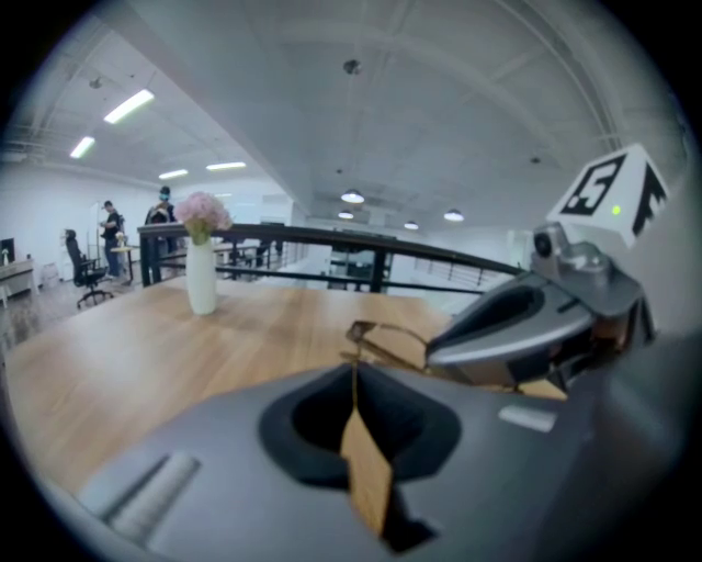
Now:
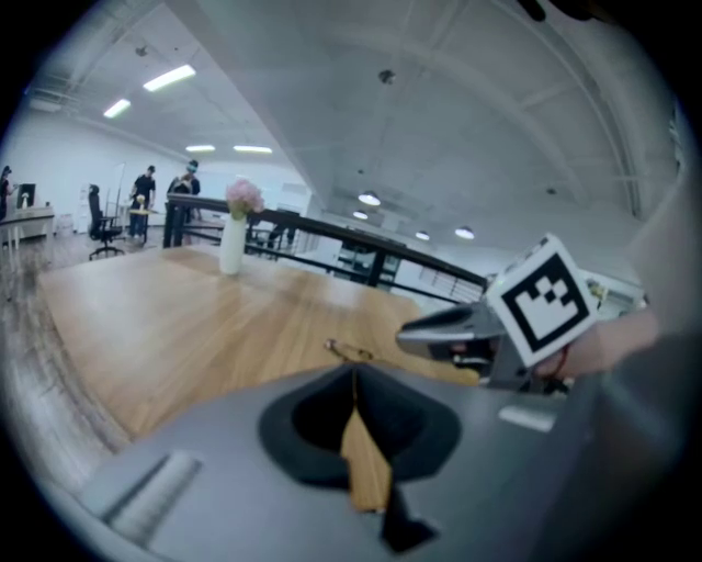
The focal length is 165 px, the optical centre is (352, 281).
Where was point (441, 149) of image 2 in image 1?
[418, 135]
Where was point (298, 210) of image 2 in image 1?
[282, 220]
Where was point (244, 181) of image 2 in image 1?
[197, 194]
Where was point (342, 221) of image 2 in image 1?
[328, 224]
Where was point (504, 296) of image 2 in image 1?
moved
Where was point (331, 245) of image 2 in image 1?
[322, 250]
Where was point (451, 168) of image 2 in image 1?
[430, 153]
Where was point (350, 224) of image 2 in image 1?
[337, 226]
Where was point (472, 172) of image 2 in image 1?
[452, 154]
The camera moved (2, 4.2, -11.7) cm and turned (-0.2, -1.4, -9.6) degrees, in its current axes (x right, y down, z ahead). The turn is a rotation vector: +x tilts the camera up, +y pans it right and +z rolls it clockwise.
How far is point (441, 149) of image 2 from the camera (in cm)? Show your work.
In image 1: (418, 135)
Lens distortion: too large to triangulate
Estimated depth ≈ 251.8 cm
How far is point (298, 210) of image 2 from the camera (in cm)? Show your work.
In image 1: (282, 220)
Lens distortion: small
Without the rotation = (282, 220) rotated by (0.2, 1.4, 9.6) degrees = (298, 210)
Shift in x = 298 − 298 = 0 px, too small to triangulate
Estimated depth ≈ 453.3 cm
